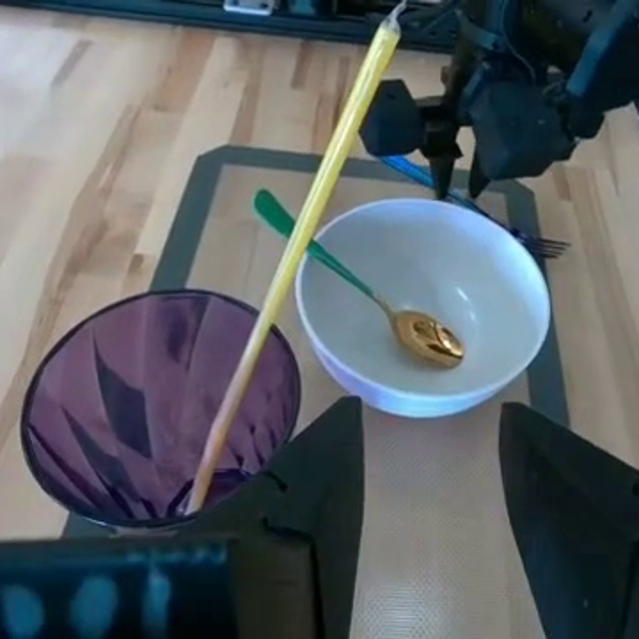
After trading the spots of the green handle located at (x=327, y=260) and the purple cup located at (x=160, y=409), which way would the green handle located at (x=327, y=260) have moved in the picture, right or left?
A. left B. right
A
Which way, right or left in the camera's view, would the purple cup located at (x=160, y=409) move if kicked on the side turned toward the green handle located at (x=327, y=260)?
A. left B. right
A
